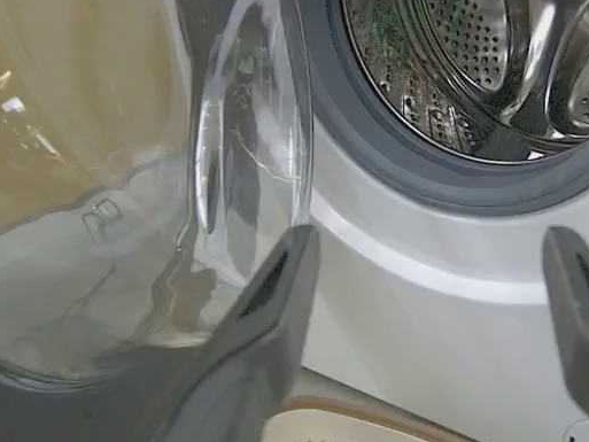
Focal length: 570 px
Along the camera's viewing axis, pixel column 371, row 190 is 0.55 meters out.
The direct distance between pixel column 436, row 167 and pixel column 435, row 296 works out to 0.12 meters.
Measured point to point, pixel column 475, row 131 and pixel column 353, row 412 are 0.44 meters apart.
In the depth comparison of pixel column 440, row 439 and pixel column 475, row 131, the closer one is pixel column 440, row 439.
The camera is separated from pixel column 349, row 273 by 0.60 meters.
